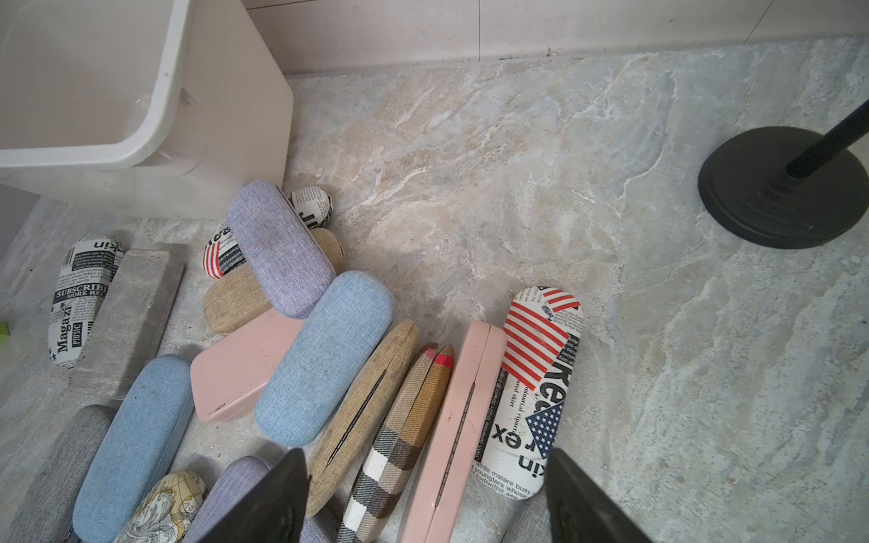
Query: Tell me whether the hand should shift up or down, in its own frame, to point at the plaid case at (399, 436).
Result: down
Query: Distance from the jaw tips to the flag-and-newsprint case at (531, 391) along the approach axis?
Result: approximately 11.5 cm
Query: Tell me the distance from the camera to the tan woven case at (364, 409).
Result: approximately 23.4 cm
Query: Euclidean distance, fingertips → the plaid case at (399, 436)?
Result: approximately 13.8 cm
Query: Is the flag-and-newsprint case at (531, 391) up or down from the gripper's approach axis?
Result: down
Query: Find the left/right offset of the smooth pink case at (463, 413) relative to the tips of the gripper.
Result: right by 2.8 cm
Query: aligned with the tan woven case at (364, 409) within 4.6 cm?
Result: nope
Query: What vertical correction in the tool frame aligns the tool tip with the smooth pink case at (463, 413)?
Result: down by 7.6 cm
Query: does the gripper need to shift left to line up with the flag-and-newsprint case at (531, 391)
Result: nope
